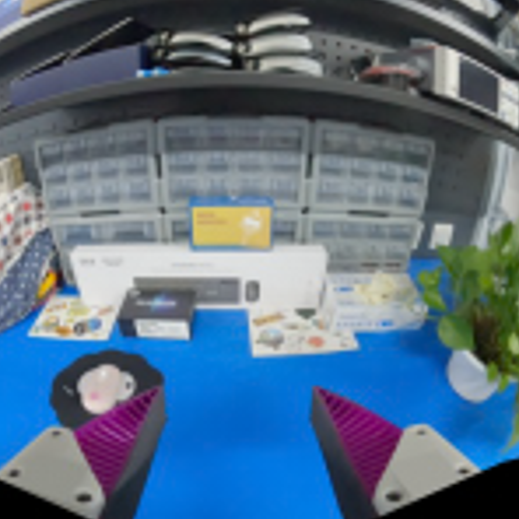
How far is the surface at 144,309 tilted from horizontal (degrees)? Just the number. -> 4
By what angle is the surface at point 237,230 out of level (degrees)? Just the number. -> 89
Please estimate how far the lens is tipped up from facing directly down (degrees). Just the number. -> 60
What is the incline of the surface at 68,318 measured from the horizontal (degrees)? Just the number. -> 1
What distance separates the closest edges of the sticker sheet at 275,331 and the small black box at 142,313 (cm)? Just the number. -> 11.0
